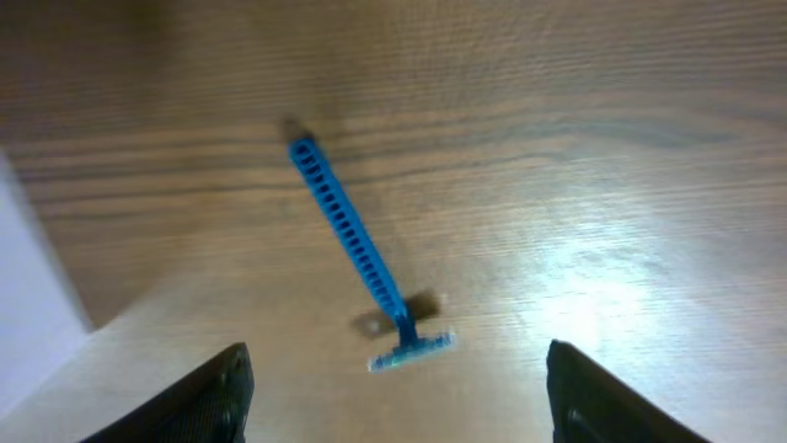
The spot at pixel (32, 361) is 33 millimeters above the table.
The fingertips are 90 millimeters off the table.
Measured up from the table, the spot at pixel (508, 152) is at 0 millimeters.
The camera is 164 millimeters above the table.
